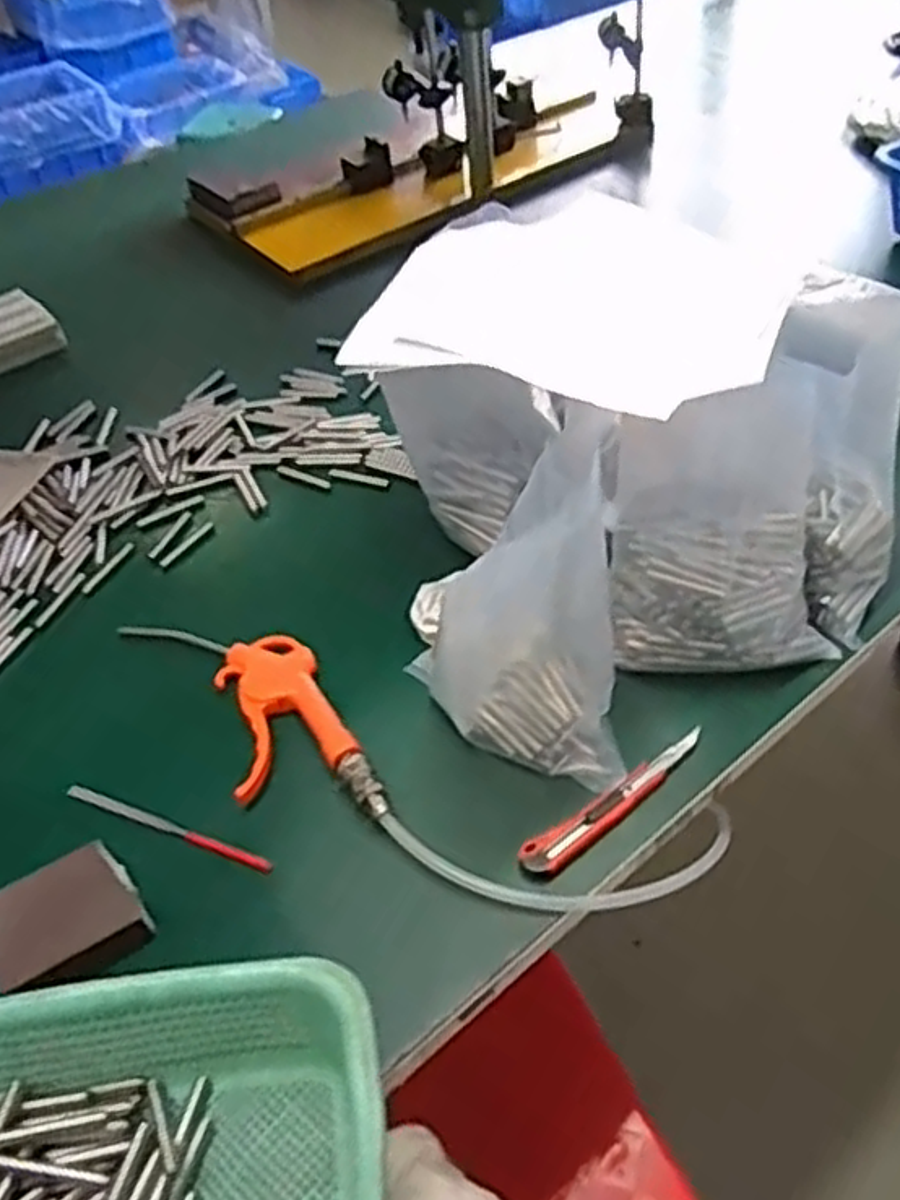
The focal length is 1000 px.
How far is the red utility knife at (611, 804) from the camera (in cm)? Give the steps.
Edges: (518, 862), (699, 740)
True span parallel to the image plane: about 14.4 cm
Apparent span = sqrt((699 - 518)^2 + (862 - 740)^2) = 218 px
Distance from the camera = focal length * true span / apparent span = 1000 * 14.4 / 218 = 66.1 cm
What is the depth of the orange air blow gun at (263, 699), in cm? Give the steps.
Edges: (118, 631), (387, 812)
True span parallel to the image plane: about 22.9 cm
Apparent span = sqrt((387 - 118)^2 + (812 - 631)^2) = 324 px
Distance from the camera = focal length * true span / apparent span = 1000 * 22.9 / 324 = 70.7 cm
